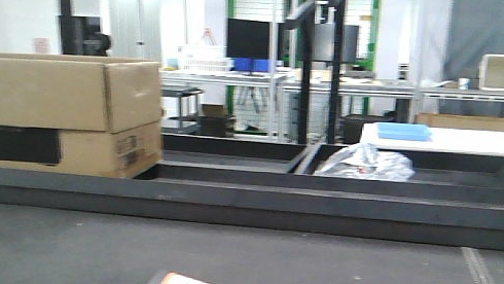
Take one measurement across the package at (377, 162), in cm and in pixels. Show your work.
Physical span: about 27.1 cm
Edge pixels: (329, 158), (411, 165)
Apparent span = sqrt((411 - 329)^2 + (165 - 158)^2) = 82 px
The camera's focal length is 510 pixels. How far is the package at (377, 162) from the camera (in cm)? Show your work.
Distance from the camera = focal length * physical span / apparent span = 510 * 27.1 / 82 = 168.5 cm
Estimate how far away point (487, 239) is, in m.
0.93
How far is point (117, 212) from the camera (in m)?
1.03
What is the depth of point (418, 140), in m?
2.15
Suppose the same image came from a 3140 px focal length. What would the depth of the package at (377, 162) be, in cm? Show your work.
Distance from the camera = focal length * physical span / apparent span = 3140 * 27.1 / 82 = 1037.7 cm
